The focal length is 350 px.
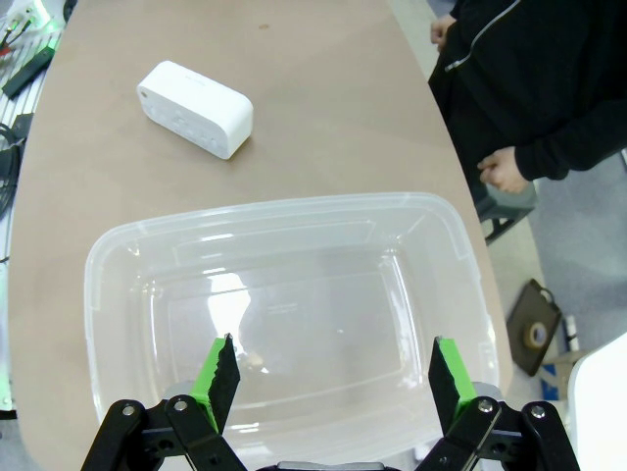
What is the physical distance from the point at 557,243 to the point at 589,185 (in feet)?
2.09

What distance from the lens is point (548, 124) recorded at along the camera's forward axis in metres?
0.51

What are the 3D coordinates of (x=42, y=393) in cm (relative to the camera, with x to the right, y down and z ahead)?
(-29.4, 16.3, 27.9)

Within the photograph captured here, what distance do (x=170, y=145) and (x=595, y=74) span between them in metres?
0.63

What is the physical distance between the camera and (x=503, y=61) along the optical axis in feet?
1.62

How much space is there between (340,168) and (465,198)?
0.574 feet

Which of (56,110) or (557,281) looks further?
(557,281)

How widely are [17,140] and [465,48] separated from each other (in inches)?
34.45

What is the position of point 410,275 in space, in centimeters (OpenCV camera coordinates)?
(10.7, 3.6, 38.5)

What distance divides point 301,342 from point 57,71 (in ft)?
1.76

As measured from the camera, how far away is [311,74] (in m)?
0.47

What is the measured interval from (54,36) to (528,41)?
99.8 cm

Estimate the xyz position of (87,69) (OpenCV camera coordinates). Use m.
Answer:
(-0.339, -0.259, 0.412)

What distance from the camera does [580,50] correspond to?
1.253 ft

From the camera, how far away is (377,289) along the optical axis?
0.38 metres

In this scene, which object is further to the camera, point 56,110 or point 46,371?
point 56,110

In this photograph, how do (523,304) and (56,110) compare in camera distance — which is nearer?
(56,110)

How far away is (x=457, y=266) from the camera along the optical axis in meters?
0.31

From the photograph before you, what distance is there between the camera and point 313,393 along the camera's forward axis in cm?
33.8

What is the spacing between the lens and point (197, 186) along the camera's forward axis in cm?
38.5

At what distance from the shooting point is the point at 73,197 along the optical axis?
13.93 inches

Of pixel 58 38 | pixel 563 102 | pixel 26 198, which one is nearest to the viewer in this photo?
pixel 26 198

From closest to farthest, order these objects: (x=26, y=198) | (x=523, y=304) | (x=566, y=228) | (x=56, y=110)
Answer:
1. (x=26, y=198)
2. (x=56, y=110)
3. (x=523, y=304)
4. (x=566, y=228)
